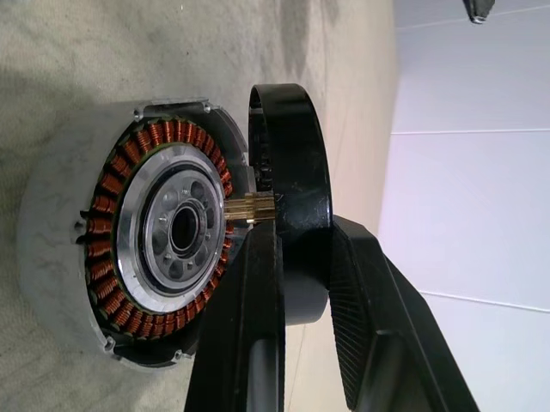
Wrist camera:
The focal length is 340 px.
(1) Is the spot at (122, 208) more distant from the camera than 4 cm?
Solution: yep
(2) Let me check the distance from the spot at (198, 306) to the spot at (281, 355).
Solution: 7.6 cm
(3) Tell me the distance from the camera to the spot at (281, 355).
Solution: 6.1 cm
(4) Depth comparison between the spot at (528, 327) and the spot at (198, 306): which is farther?
Solution: the spot at (528, 327)
(5) How far does the spot at (118, 382) sit from the spot at (528, 327)?
Solution: 61.8 cm
(6) Is the spot at (118, 382) more than 20 cm from where the picture was taken?
Solution: nope
(7) Quick one: depth of the spot at (116, 26)?
Solution: 12.5 cm
(8) Find the real distance, not the image one, between the spot at (190, 214) and the spot at (116, 26).
Solution: 7.6 cm
